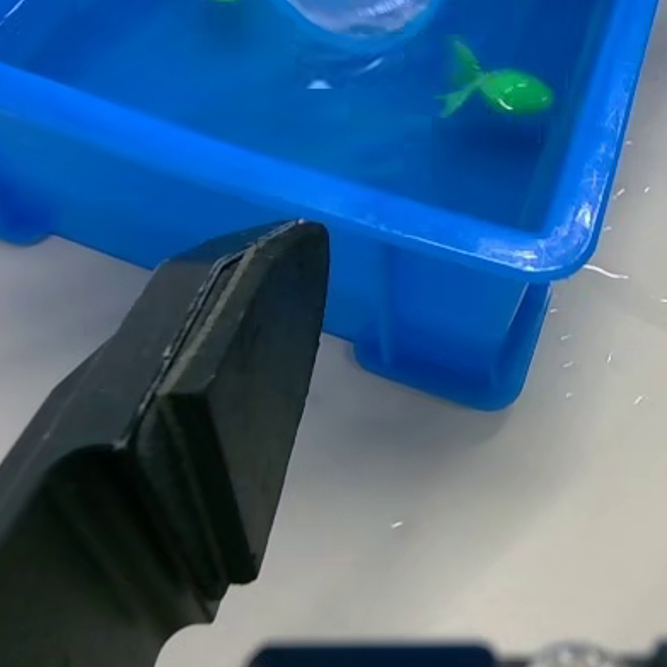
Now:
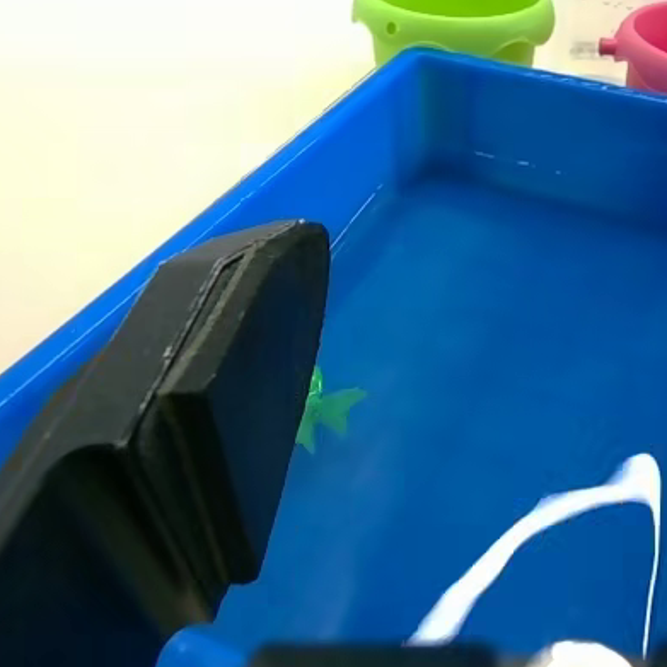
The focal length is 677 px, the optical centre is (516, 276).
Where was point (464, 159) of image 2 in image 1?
out of view
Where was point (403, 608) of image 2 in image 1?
hidden
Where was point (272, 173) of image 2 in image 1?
out of view
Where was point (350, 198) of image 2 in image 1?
out of view
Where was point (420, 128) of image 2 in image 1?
out of view
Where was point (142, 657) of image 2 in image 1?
on the gripper
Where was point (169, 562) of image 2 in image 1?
on the gripper
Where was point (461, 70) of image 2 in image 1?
out of view
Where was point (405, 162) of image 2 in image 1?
out of view
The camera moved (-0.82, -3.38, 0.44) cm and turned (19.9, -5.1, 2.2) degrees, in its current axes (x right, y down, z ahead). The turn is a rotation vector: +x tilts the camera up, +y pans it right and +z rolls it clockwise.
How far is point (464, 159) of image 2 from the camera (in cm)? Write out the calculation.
Same point in image 1: out of view, so can't triangulate
Estimated depth ≈ 38.1 cm
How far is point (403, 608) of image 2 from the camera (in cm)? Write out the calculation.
Same point in image 1: hidden, so can't triangulate
Estimated depth ≈ 19.8 cm
